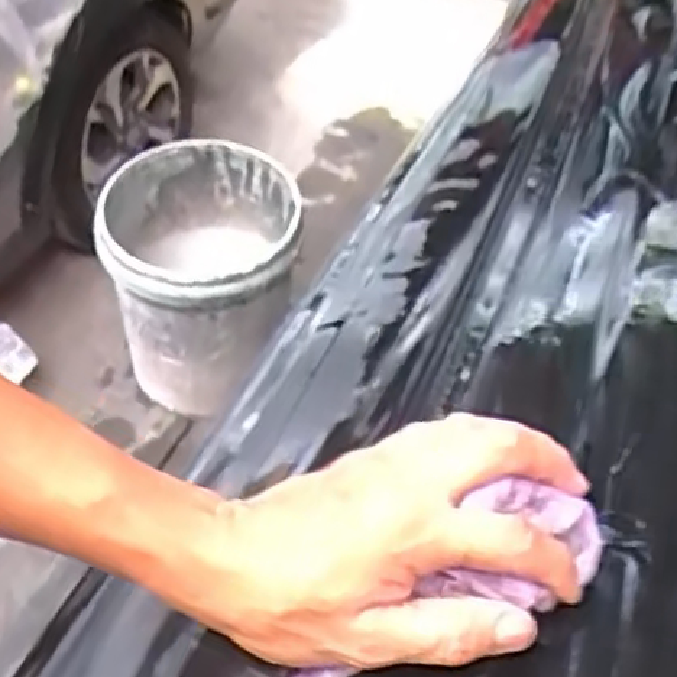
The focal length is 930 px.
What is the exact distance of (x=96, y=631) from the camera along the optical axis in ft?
4.042

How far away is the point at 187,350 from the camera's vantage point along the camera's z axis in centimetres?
136.5

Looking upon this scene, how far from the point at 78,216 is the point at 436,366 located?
5.766 ft

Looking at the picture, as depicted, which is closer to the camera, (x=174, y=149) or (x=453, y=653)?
(x=453, y=653)

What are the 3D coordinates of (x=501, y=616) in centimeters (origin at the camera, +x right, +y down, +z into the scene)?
(6.4, 11.0, 37.0)

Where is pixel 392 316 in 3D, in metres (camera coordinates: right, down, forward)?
(0.031, -0.013, 0.534)

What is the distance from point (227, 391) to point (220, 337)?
3.27 inches

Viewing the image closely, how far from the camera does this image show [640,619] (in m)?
0.388

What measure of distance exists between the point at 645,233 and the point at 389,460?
26.2 centimetres

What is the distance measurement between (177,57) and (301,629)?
2.283 m

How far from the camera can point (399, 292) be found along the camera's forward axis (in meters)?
0.545

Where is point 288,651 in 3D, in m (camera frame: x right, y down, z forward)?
(-0.020, 0.125, 0.371)

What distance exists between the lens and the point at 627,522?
0.420 metres

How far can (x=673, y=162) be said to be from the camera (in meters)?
0.626

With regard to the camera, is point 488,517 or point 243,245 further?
point 243,245

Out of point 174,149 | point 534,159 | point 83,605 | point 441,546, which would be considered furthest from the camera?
point 174,149

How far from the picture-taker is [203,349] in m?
1.423

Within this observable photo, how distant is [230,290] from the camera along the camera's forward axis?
1275 millimetres

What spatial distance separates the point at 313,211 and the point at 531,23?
166.1cm

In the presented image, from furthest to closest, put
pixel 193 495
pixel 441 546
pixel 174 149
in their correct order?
pixel 174 149 > pixel 193 495 > pixel 441 546

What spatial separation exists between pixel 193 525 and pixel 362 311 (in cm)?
20.5

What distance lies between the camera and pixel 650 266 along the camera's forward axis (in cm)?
54.8

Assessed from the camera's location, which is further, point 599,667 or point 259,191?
point 259,191
